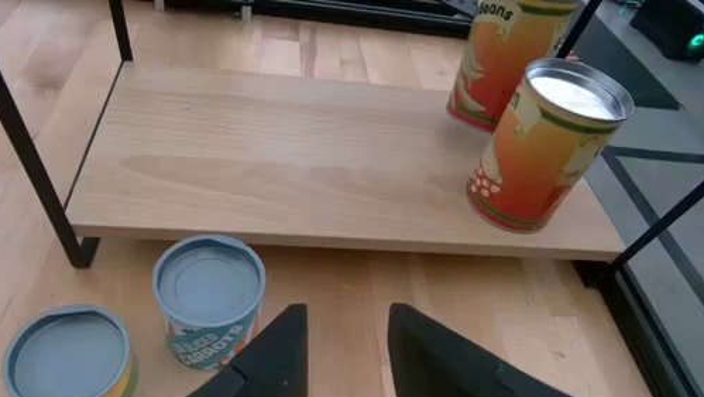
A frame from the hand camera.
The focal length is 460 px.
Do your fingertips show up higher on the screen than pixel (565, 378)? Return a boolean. True
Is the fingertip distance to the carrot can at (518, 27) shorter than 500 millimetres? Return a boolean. True
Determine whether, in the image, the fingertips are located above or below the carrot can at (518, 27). Below
